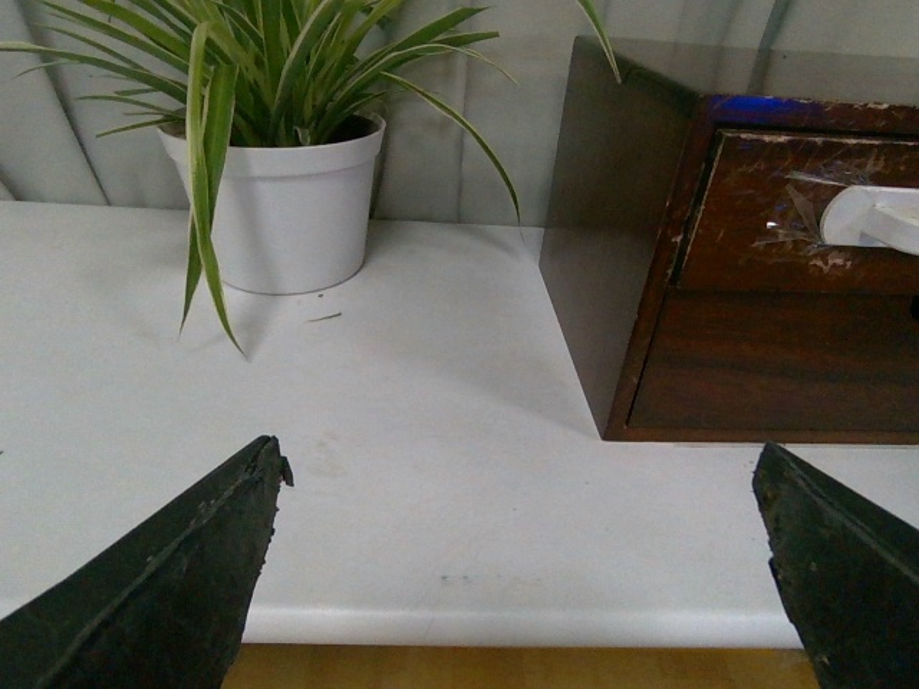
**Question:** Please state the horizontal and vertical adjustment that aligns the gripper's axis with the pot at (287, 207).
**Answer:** 142 mm left, 57 mm down.

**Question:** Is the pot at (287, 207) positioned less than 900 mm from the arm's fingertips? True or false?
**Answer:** True.

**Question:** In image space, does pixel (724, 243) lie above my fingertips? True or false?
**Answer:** True.

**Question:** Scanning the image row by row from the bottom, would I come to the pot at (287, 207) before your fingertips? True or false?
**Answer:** False.

